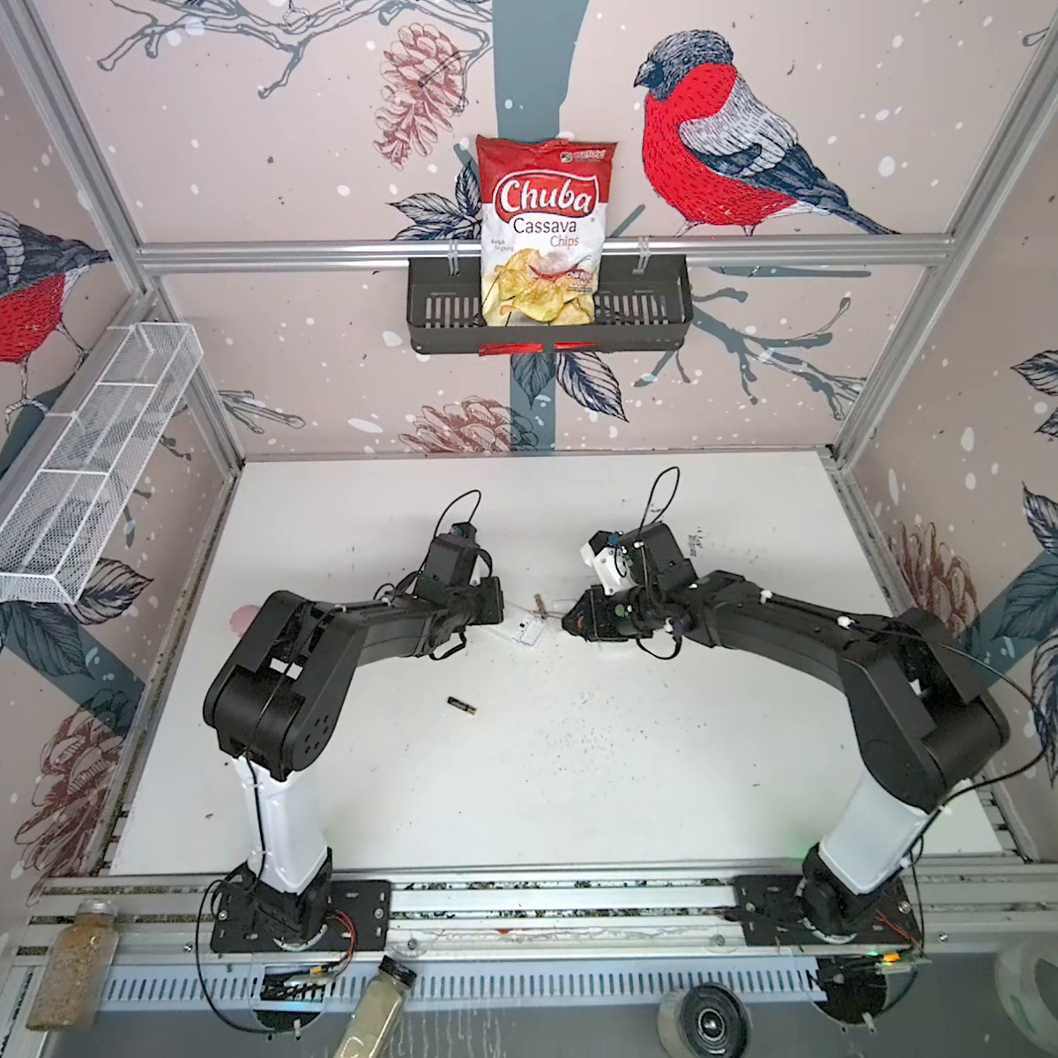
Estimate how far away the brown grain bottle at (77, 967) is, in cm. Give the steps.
Endpoints: (46, 957), (108, 977)
Real size: about 6.7 cm
Apparent size = sqrt((108 - 46)^2 + (977 - 957)^2) = 65 px
Focal length: about 640 px
Depth = focal length * real size / apparent size = 640 * 6.7 / 65 = 66.0 cm
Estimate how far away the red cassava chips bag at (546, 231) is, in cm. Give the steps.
Endpoints: (482, 231), (609, 231)
Real size: about 17.2 cm
Apparent size = 609 - 482 = 127 px
Depth = focal length * real size / apparent size = 640 * 17.2 / 127 = 86.7 cm
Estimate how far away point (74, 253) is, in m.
0.854
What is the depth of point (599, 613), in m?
0.827
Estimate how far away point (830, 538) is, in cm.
112.4
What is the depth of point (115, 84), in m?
0.788
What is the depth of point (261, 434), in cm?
124.1
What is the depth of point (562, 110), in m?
0.843
